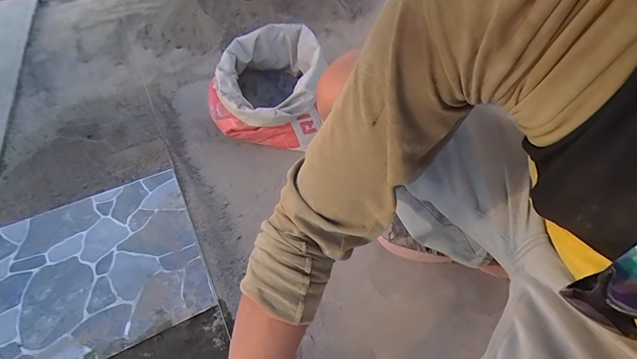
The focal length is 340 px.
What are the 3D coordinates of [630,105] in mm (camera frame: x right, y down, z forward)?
(144, -34, 158)

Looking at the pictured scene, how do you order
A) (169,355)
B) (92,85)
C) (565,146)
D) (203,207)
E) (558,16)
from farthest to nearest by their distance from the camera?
(92,85) > (203,207) > (169,355) > (565,146) > (558,16)

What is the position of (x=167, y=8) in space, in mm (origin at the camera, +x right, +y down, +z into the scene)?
(-608, -690, 1391)

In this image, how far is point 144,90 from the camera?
3.502 feet

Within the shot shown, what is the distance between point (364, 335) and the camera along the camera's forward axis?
1.899ft

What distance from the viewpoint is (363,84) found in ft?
0.815

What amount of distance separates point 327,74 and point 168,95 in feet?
2.590

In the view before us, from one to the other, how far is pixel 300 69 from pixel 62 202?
0.642 metres

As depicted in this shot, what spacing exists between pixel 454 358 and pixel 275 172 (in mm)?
538

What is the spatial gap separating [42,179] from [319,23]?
1061 millimetres

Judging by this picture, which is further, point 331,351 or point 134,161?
point 134,161

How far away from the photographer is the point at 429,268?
2.140 feet

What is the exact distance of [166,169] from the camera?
0.832 metres

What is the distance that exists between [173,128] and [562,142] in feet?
3.048

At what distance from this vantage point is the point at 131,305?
0.595 metres

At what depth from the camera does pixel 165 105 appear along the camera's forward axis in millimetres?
1025

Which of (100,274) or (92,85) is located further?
(92,85)

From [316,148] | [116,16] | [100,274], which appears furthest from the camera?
[116,16]

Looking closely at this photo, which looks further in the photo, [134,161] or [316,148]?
[134,161]

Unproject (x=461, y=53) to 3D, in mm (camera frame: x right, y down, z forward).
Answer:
(78, -68, 188)

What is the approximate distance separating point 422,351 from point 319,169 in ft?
1.376

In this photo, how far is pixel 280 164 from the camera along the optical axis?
87.1 cm

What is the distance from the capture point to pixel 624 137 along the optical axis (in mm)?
165
